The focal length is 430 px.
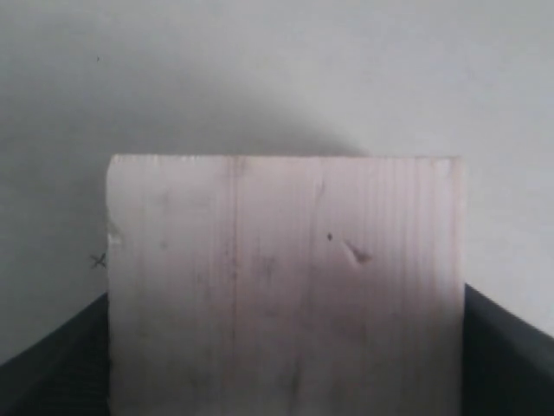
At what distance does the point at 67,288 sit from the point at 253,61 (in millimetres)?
123

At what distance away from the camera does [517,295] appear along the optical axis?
0.168 meters

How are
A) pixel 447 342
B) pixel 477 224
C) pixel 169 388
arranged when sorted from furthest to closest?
pixel 477 224
pixel 447 342
pixel 169 388

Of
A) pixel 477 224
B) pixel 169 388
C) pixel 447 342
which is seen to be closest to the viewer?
pixel 169 388

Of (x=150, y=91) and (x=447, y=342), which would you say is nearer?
(x=447, y=342)

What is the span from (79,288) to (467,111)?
174 mm

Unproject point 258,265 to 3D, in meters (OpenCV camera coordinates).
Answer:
(-0.004, 0.016, 0.091)

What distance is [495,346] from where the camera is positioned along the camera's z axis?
3.18 inches

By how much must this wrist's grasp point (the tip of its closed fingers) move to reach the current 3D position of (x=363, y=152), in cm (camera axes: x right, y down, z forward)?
(3.3, -4.9, 5.0)

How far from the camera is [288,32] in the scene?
17.1 cm

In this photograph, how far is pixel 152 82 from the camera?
0.177m

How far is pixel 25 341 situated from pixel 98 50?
0.419 feet

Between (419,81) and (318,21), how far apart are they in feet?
0.152

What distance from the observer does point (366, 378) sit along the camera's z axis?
7.0 centimetres

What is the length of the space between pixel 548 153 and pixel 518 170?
0.040 ft

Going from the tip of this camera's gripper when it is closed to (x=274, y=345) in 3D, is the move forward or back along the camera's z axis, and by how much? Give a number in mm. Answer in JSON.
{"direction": "back", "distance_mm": 31}

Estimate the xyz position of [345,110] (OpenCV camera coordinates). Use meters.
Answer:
(0.028, -0.032, 0.170)

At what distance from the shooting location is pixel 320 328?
8.9 centimetres

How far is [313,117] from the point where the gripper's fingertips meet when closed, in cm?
8.3

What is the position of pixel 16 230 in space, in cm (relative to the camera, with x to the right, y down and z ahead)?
(-11.1, 1.7, 18.4)

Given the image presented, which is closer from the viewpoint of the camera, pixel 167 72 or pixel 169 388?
pixel 169 388

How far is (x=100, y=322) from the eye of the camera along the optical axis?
9.0 cm

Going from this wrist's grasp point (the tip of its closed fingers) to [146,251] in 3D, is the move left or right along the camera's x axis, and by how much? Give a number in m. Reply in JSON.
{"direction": "left", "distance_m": 0.029}

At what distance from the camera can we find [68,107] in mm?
180

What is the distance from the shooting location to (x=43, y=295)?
0.184m

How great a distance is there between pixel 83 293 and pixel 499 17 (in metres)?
0.201
